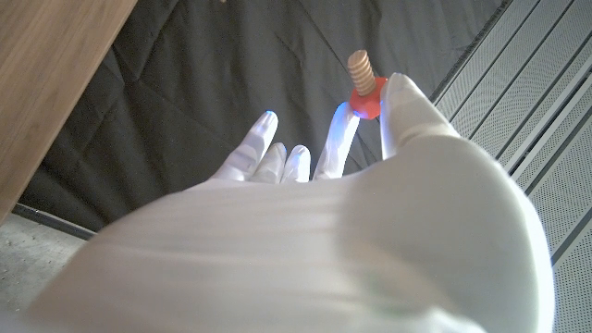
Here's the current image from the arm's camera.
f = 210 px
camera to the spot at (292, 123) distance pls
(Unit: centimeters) About 62.2 centimeters
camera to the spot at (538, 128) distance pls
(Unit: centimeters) About 104.2 centimeters
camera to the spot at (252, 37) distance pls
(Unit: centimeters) About 50.7 centimeters
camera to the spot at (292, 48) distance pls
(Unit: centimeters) About 54.9 centimeters
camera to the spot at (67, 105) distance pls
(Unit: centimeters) About 40.5 centimeters
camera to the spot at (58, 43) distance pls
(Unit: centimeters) About 30.3 centimeters
